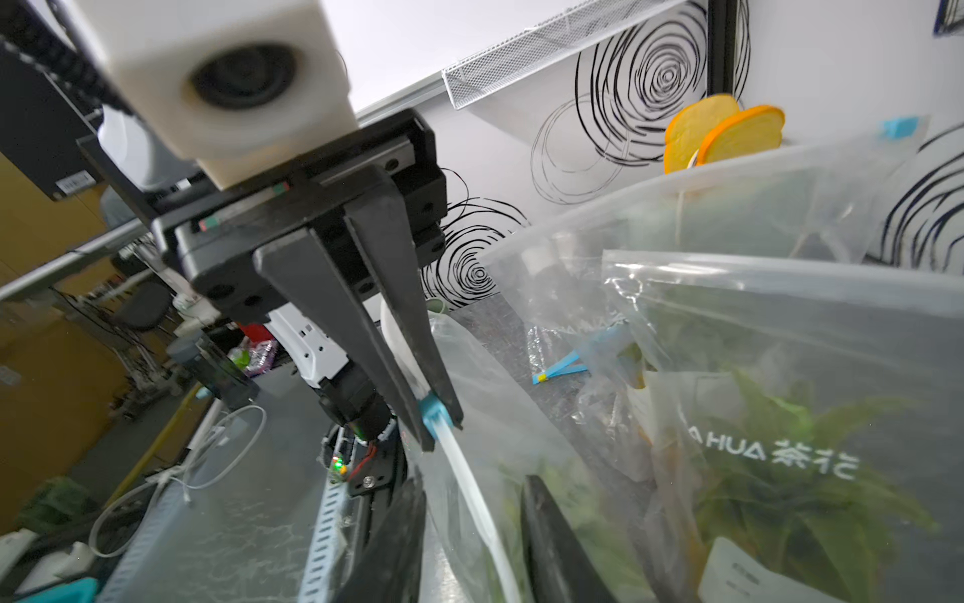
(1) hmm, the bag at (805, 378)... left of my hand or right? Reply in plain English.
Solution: The lateral correction needed for the bag at (805, 378) is to the right.
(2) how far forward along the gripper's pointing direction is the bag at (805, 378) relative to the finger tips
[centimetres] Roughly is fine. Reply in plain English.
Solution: The forward offset of the bag at (805, 378) from the gripper's fingertips along the approach axis is 5 centimetres.
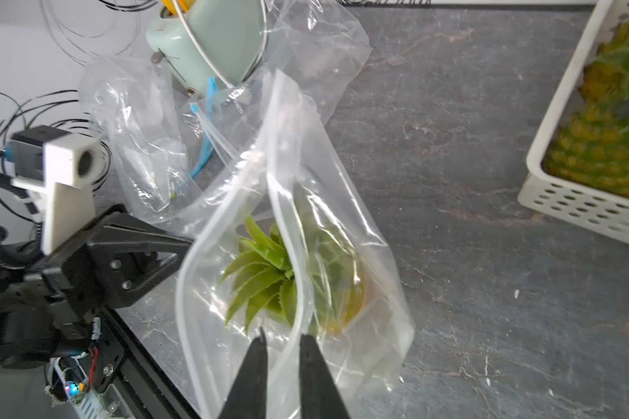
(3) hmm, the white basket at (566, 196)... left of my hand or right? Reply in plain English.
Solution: The lateral correction needed for the white basket at (566, 196) is to the right.
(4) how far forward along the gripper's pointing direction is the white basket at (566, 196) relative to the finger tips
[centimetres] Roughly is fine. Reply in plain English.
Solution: The forward offset of the white basket at (566, 196) from the gripper's fingertips along the approach axis is 17 centimetres.
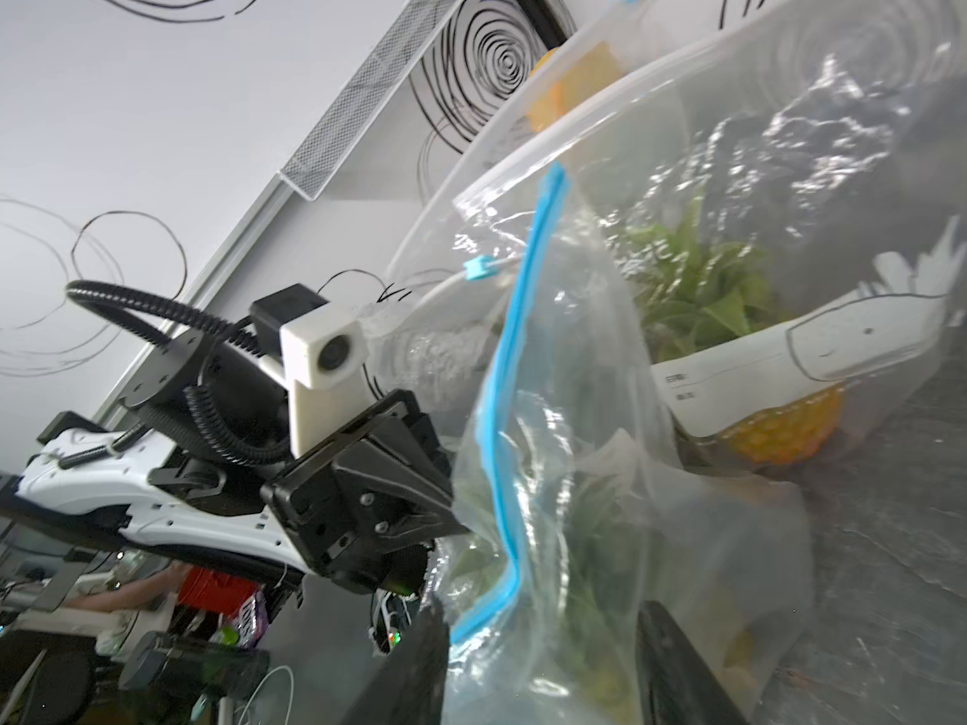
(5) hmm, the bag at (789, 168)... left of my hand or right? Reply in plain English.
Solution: The lateral correction needed for the bag at (789, 168) is to the right.
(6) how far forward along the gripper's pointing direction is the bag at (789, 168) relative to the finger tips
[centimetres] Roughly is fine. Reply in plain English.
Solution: The forward offset of the bag at (789, 168) from the gripper's fingertips along the approach axis is 15 centimetres.
